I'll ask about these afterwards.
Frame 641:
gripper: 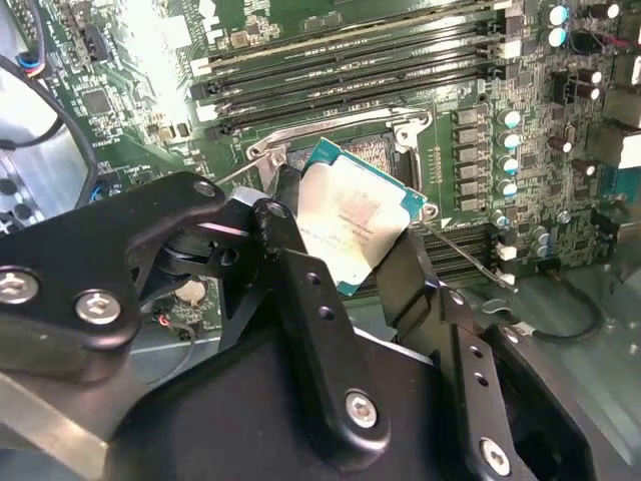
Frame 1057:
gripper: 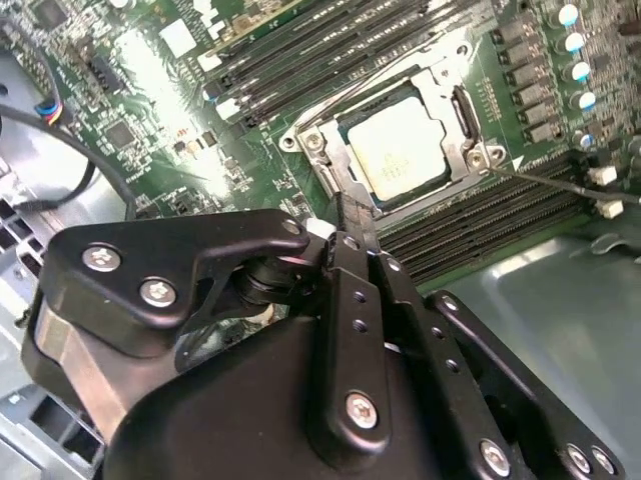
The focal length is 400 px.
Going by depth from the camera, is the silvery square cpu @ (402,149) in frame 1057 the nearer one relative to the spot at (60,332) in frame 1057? no
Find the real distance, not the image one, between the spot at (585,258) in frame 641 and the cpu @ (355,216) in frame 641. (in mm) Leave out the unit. 204
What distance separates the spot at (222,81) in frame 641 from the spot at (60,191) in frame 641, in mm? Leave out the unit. 135
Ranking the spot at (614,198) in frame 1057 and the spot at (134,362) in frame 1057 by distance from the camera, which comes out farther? spot at (614,198) in frame 1057
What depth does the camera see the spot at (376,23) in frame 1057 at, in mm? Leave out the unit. 182
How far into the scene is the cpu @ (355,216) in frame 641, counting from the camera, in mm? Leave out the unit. 145
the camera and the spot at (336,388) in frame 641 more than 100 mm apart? no
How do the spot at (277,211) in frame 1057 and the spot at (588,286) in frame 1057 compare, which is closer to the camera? spot at (277,211) in frame 1057
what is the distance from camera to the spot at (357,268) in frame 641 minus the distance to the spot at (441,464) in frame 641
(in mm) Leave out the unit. 87
